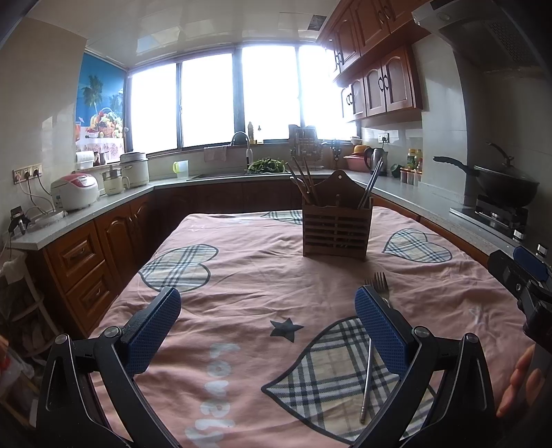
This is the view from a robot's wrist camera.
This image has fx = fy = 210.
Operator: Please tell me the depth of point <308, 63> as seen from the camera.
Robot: I'd estimate 181.3 cm.
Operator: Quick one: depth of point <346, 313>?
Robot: I'd estimate 27.7 cm.
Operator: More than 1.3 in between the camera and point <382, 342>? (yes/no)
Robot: yes
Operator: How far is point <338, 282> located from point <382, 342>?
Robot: My estimate is 29.9 cm.
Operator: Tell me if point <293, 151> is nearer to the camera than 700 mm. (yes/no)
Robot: no
